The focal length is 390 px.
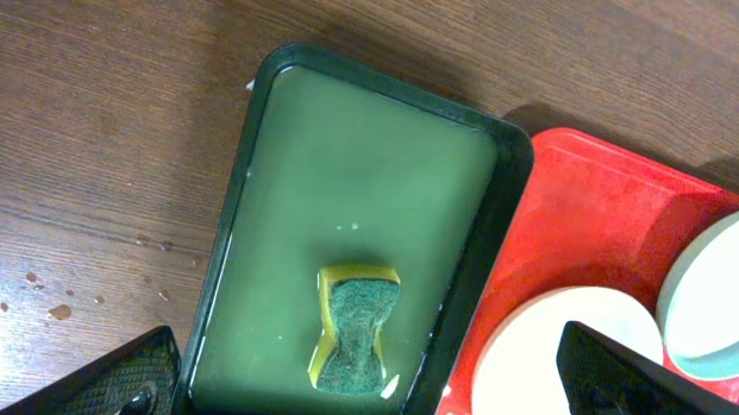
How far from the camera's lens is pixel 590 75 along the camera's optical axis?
309mm

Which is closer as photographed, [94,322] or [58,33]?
[58,33]

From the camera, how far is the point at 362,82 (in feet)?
0.842

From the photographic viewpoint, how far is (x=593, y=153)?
31.4 cm

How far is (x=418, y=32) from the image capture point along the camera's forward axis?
27.1 cm

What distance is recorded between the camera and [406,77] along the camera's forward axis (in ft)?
0.904

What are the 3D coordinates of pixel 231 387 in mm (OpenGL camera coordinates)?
(-103, -134, -287)

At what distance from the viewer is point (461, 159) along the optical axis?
29.0cm

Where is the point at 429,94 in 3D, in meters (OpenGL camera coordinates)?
(0.038, 0.073, -0.248)

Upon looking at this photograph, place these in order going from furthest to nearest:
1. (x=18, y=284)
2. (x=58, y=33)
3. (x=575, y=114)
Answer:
(x=575, y=114) > (x=18, y=284) > (x=58, y=33)

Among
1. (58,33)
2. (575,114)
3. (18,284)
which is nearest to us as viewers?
(58,33)

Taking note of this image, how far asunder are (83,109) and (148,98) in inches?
1.48

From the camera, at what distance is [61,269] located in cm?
25.0

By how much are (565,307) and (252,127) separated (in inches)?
11.92

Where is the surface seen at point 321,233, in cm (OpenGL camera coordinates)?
(-3.4, -1.9, -27.9)

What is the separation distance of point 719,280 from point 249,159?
0.455 meters

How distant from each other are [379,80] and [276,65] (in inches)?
2.55

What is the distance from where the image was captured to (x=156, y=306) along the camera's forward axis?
0.881ft

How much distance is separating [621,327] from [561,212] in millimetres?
139

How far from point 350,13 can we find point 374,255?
0.170 metres

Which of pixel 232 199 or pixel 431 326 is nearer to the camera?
pixel 232 199

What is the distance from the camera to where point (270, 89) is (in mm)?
249

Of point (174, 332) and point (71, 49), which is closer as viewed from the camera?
point (71, 49)
